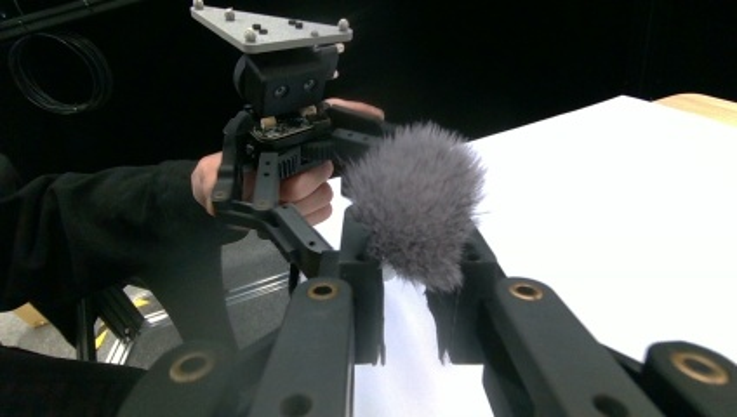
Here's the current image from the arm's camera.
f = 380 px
the surface at x=527, y=138 → the surface at x=315, y=127 length	373 mm
the surface at x=626, y=169 depth value	399 mm
the surface at x=612, y=233 depth	327 mm
range to the surface at x=593, y=89	1069 mm
the surface at x=61, y=153 vs the surface at x=120, y=358 farther	the surface at x=120, y=358
